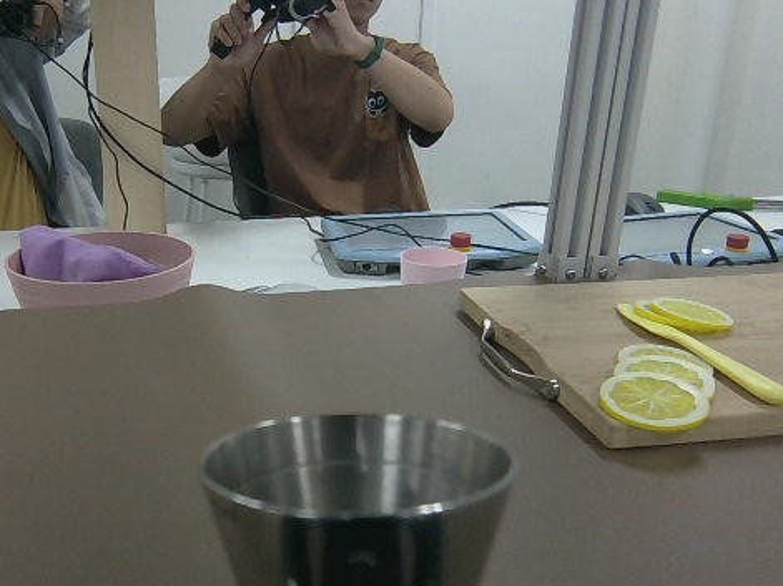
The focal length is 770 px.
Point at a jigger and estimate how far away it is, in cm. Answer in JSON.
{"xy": [356, 520], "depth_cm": 11.7}
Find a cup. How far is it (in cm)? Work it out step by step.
Position in the image: (431, 263)
Edges: (401, 264), (466, 264)
Apparent span = 466 − 401 = 65 px
Physical span ≈ 7.0 cm
Depth = focal length × physical span ÷ apparent span = 770 × 7.0 ÷ 65 = 82.9 cm
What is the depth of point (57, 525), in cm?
37.3
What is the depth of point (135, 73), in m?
1.162
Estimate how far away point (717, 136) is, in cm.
251.6
